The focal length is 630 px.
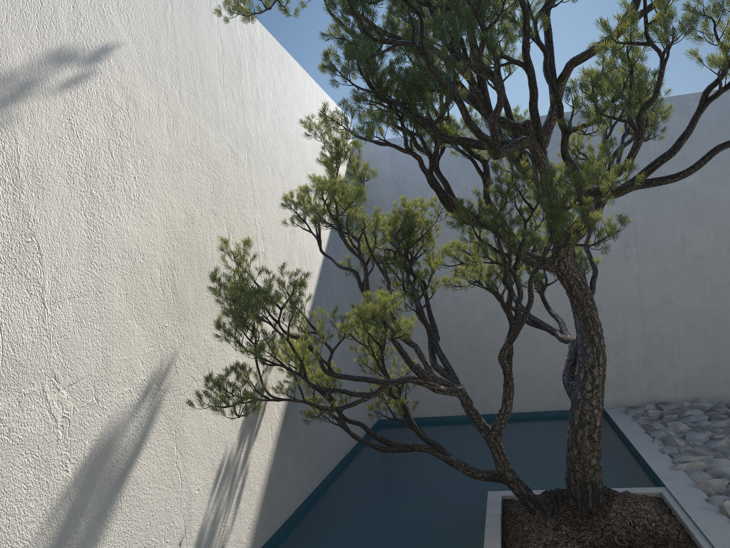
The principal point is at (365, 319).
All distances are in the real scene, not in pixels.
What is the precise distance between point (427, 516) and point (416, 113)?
2.27 meters

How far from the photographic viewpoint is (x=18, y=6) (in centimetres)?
188

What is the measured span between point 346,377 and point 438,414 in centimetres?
360

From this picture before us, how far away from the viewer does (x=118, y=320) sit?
2235mm

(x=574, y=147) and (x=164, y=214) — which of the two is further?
(x=574, y=147)

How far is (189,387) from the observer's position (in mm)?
2684

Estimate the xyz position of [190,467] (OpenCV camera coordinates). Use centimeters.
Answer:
(-73, 62, 264)

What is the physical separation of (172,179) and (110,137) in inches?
17.1

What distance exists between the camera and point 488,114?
2.76 meters

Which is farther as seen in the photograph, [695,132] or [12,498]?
[695,132]

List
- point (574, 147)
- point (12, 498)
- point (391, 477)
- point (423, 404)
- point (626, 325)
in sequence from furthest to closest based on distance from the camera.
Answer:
point (423, 404) → point (626, 325) → point (391, 477) → point (574, 147) → point (12, 498)

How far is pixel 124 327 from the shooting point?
2266 millimetres

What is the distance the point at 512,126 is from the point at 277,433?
2.08 metres

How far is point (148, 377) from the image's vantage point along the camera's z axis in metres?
2.39

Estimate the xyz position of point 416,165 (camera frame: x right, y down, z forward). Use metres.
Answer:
(0.50, -1.49, 6.12)

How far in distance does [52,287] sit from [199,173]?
3.93ft

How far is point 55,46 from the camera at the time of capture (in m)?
2.03

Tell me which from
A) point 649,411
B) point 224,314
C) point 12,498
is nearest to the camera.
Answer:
point 12,498

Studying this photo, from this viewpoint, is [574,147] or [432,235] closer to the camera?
[574,147]

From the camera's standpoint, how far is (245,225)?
11.2 ft

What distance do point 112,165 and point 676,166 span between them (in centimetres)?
504

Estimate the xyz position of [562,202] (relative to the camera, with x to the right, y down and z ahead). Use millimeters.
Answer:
(727, -431, 2318)

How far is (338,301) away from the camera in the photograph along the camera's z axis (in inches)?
205
